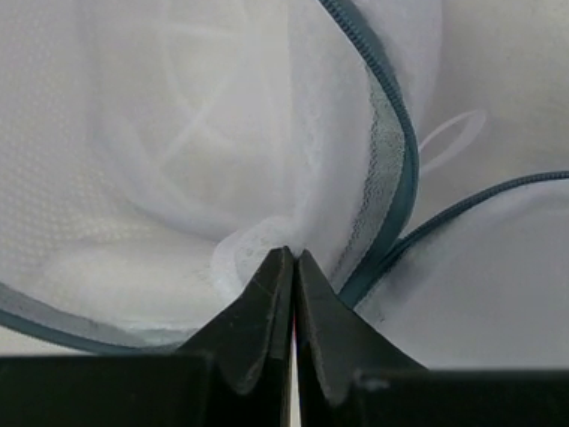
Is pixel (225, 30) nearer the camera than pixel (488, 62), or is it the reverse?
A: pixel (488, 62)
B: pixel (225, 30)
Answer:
A: pixel (488, 62)
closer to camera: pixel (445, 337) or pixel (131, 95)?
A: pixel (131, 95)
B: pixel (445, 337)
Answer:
B: pixel (445, 337)
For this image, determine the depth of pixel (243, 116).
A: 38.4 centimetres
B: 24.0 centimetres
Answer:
B: 24.0 centimetres
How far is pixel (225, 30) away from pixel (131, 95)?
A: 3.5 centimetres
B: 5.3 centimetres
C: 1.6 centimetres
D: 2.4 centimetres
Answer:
B: 5.3 centimetres
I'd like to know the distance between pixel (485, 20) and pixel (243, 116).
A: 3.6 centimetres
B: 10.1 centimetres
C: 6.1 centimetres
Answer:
B: 10.1 centimetres
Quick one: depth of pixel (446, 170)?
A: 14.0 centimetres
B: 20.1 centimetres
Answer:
B: 20.1 centimetres
